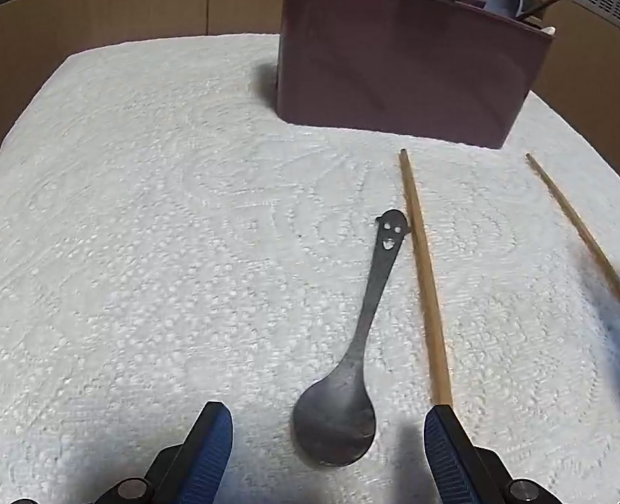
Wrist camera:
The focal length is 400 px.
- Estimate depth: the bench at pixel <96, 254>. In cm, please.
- ~16.8 centimetres
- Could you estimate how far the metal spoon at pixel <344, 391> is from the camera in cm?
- ~13.5 centimetres
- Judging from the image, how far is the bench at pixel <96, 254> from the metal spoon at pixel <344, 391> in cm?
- ~12.6 centimetres
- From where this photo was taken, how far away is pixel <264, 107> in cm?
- ~27.8 centimetres
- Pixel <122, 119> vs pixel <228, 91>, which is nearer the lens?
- pixel <122, 119>
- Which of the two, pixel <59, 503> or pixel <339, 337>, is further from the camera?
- pixel <339, 337>
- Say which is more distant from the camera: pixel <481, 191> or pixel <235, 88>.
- pixel <235, 88>
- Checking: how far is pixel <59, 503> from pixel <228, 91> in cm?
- ~28.5 centimetres
